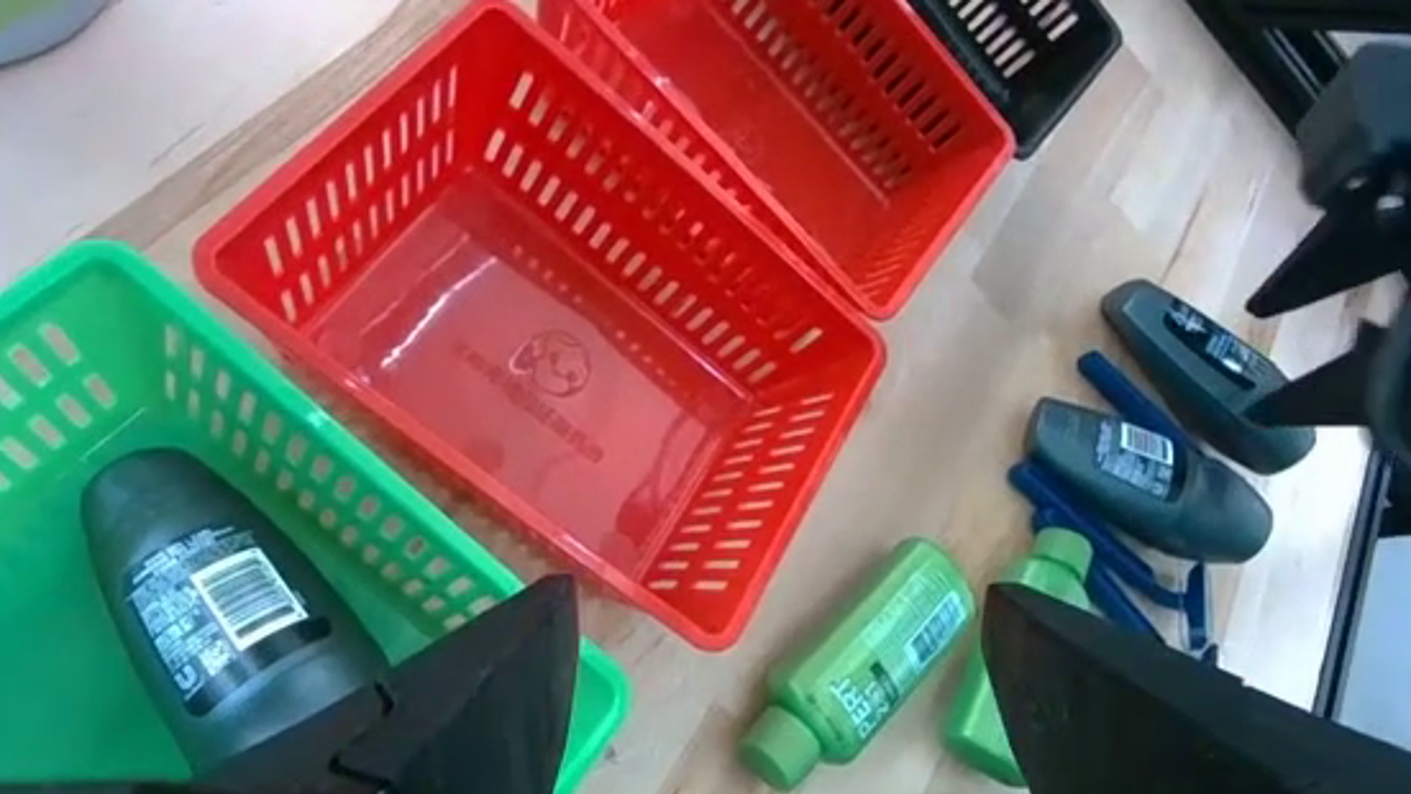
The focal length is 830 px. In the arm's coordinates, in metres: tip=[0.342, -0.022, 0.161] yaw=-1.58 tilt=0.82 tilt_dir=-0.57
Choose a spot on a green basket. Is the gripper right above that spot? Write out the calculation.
Green basket: at (37, 385)
Where the gripper would land: (484, 680)
Error right in the picture ≈ -0.109 m
Error up in the picture ≈ 0.055 m
Picture right, in the arm's axes = (cos(yaw), sin(yaw)) = (cos(-1.58), sin(-1.58)) = (-0.009, -1.000)
Picture up, in the arm's axes = (-sin(yaw), cos(yaw)) = (1.000, -0.009)
Move = error right * picture right + error up * picture up = -0.109 * (-0.009, -1.000) + 0.055 * (1.000, -0.009) = (0.056, 0.109) m
Goal = tip + move = (0.342, -0.022) + (0.056, 0.109) = (0.398, 0.087) m
Distance to move = sqrt(0.056^2 + 0.109^2) = 0.123 m
Lined up (within 0.02 m)? 0.123 >= 0.02, so no
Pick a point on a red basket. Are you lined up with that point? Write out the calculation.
Red basket: at (546, 385)
Where the gripper would land: (484, 680)
Error right in the picture ≈ 0.010 m
Error up in the picture ≈ 0.090 m
Picture right, in the arm's axes = (cos(yaw), sin(yaw)) = (cos(-1.58), sin(-1.58)) = (-0.009, -1.000)
Picture up, in the arm's axes = (-sin(yaw), cos(yaw)) = (1.000, -0.009)
Move = error right * picture right + error up * picture up = 0.010 * (-0.009, -1.000) + 0.090 * (1.000, -0.009) = (0.090, -0.011) m
Goal = tip + move = (0.342, -0.022) + (0.090, -0.011) = (0.432, -0.033) m
Distance to move = sqrt(0.090^2 + (-0.011)^2) = 0.091 m
Lined up (within 0.02 m)? 0.091 >= 0.02, so no
